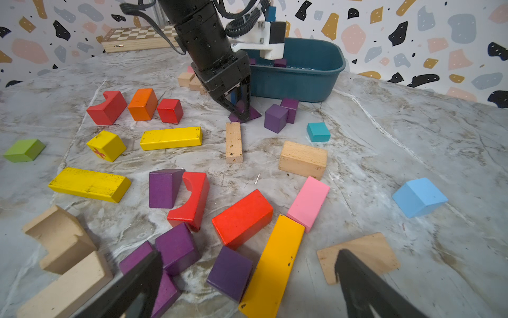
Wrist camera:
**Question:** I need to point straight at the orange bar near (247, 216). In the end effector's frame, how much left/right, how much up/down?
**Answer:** left 4 millimetres, then down 43 millimetres

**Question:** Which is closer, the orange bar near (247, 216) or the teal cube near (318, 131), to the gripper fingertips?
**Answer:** the orange bar

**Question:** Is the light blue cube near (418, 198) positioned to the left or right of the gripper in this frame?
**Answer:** right

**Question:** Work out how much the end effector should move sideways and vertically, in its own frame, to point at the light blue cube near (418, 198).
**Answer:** right 182 millimetres, then down 36 millimetres

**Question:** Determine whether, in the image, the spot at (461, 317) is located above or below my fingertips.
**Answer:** below

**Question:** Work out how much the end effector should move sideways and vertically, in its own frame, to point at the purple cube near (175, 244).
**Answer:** left 70 millimetres, then down 53 millimetres

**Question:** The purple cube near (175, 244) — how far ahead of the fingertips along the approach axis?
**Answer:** 51 millimetres

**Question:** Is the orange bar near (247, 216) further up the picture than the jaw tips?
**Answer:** yes

